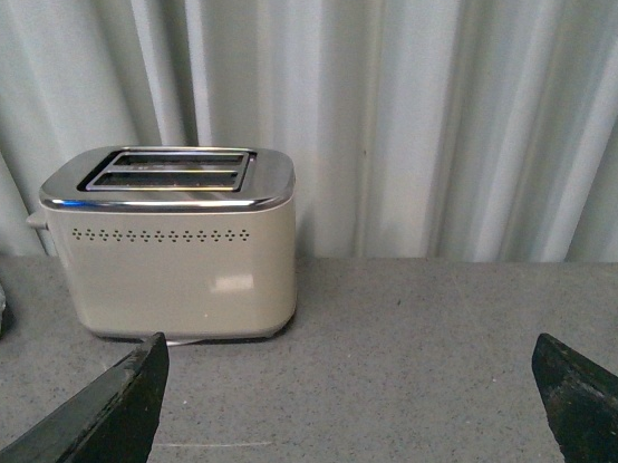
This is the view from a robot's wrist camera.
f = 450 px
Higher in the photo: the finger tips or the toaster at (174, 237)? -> the toaster at (174, 237)
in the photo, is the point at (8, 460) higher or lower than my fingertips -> lower
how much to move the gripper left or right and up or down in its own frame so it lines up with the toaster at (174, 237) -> left 132 millimetres, down 134 millimetres
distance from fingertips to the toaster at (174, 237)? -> 346 millimetres
